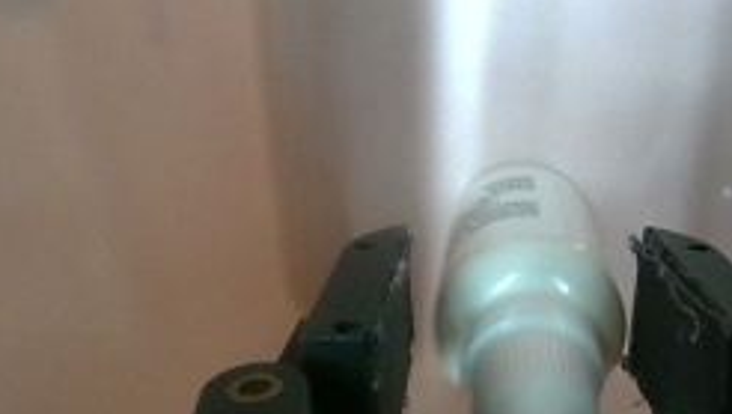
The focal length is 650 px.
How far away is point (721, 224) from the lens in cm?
13.1

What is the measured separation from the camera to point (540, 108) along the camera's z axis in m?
0.131

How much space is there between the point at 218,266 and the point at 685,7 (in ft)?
0.379

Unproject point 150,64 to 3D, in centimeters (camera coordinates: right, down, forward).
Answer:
(-4.4, -2.9, 14.3)

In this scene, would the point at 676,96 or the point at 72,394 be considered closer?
the point at 676,96

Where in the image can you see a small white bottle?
(525, 329)

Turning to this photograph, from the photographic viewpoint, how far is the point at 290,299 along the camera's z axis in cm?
15.8

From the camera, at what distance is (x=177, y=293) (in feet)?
0.536

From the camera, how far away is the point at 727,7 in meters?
0.116

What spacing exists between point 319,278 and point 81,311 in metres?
0.062

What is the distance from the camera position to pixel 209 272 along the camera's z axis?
0.159 metres

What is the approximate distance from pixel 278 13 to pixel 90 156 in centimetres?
5.5

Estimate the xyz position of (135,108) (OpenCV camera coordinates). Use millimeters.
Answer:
(-48, -21, 148)

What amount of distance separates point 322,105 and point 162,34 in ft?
0.114

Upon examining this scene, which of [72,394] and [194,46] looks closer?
[194,46]

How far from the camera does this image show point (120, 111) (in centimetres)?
14.8

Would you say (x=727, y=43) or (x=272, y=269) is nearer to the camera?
(x=727, y=43)

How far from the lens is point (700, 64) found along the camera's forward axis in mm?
121
